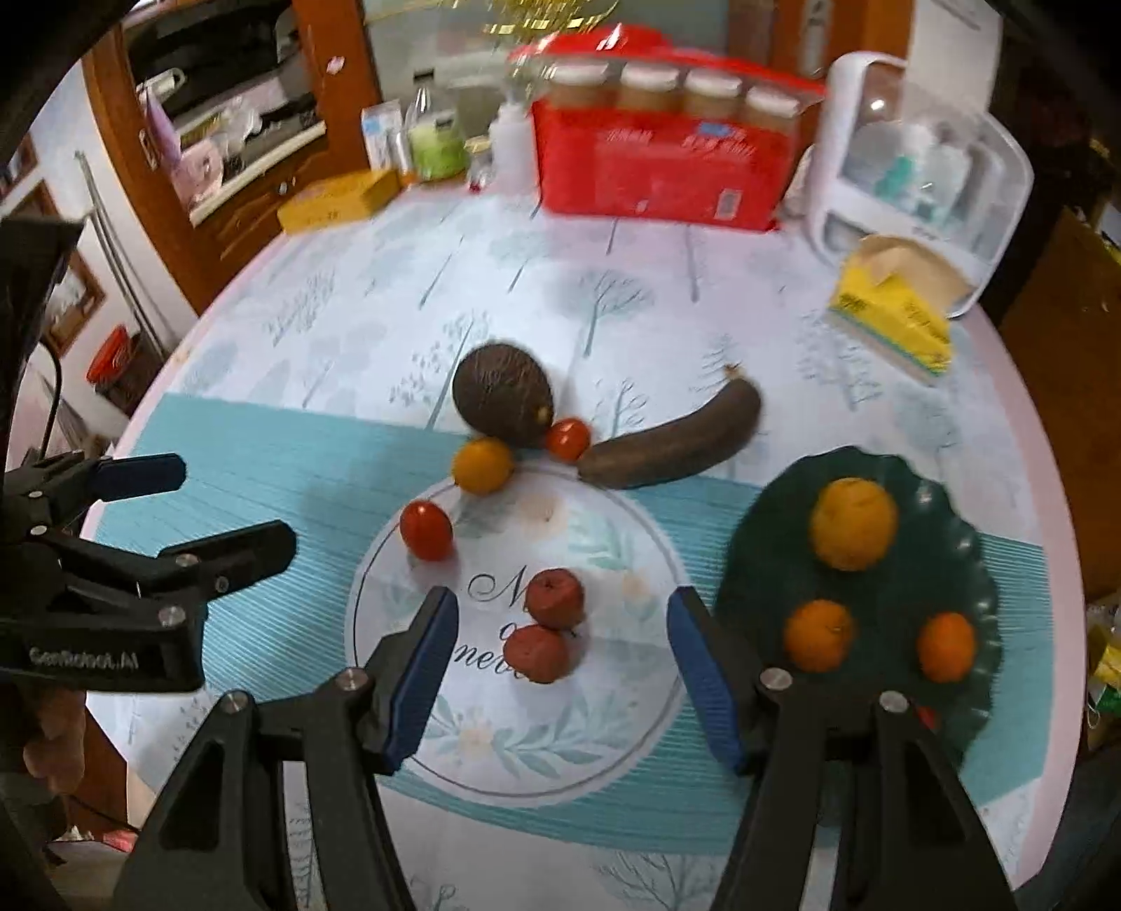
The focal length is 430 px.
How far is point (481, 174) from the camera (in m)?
0.48
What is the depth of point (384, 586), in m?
0.24
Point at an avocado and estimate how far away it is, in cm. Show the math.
Location: (499, 390)
Opposite edges: (456, 368), (552, 417)
Span in pixels = sqrt((552 - 456)**2 + (417 - 368)**2) = 108 px
Actual span ~ 6.5 cm
Depth = focal length * actual span / span in pixels = 430 * 6.5 / 108 = 25.9 cm
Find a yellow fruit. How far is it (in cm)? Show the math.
Location: (484, 463)
Opposite edges: (460, 488), (504, 444)
Span in pixels = sqrt((504 - 460)**2 + (488 - 444)**2) = 62 px
Actual span ~ 3.7 cm
Depth = focal length * actual span / span in pixels = 430 * 3.7 / 62 = 25.7 cm
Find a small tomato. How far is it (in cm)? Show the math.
Location: (426, 526)
Opposite edges: (425, 500), (425, 560)
Span in pixels = 560 - 500 = 60 px
Actual span ~ 3.3 cm
Depth = focal length * actual span / span in pixels = 430 * 3.3 / 60 = 23.6 cm
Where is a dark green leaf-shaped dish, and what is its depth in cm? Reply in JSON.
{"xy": [924, 567], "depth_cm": 21.4}
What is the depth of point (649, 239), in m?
0.40
